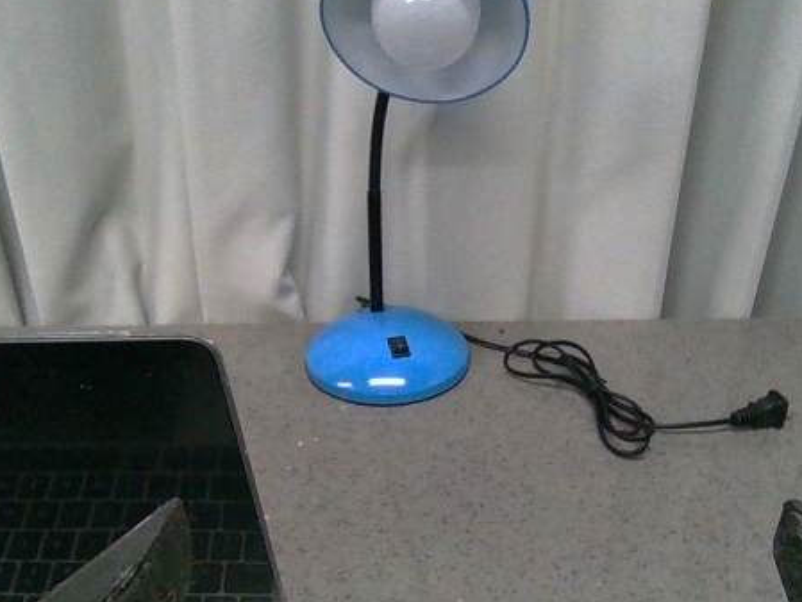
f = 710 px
How far forward along the tool axis does the blue desk lamp seen at (422, 0) sit relative to the gripper's fingertips?
Options: 13.2 in | 8.1 in | 5.0 in
-> 13.2 in
Up-down offset from the TCP line to the blue desk lamp seen at (422, 0), per the wrist camera?
Options: down by 1.8 in | up by 1.8 in
-> up by 1.8 in
